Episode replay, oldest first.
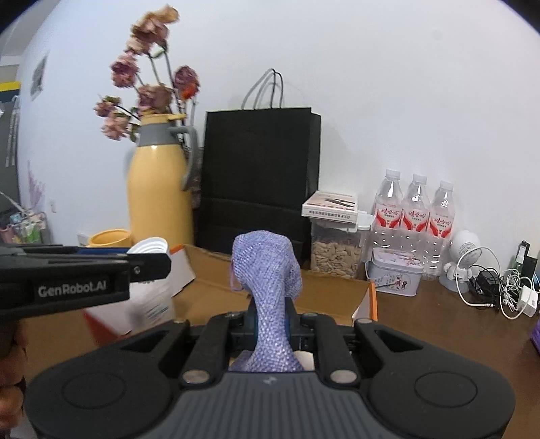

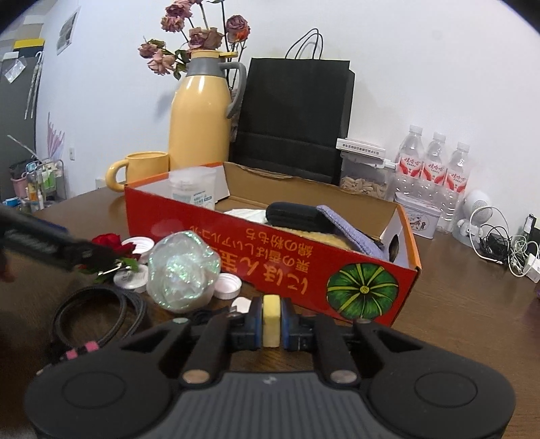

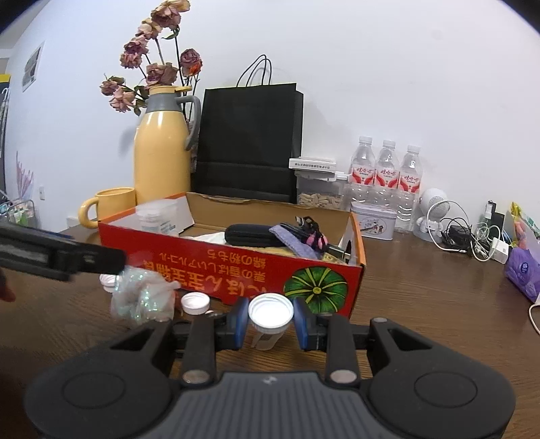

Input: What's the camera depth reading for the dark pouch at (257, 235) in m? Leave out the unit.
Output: 0.270
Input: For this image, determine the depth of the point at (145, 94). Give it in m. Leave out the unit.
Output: 0.566
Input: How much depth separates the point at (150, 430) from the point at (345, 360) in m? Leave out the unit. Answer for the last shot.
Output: 0.029
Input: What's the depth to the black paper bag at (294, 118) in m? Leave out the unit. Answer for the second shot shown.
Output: 0.504
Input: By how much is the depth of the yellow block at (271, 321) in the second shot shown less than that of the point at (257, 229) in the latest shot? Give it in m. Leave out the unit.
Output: 0.164
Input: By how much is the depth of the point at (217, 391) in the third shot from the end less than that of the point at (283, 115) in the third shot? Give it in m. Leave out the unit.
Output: 0.457
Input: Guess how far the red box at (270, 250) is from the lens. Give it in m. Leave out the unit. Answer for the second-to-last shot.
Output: 0.210
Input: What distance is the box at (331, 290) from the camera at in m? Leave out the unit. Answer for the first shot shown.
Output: 0.360
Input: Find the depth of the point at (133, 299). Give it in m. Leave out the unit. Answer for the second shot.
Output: 0.183
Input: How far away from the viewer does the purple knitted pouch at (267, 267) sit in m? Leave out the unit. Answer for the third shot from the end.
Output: 0.134
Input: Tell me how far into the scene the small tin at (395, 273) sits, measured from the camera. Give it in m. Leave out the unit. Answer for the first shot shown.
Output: 0.425
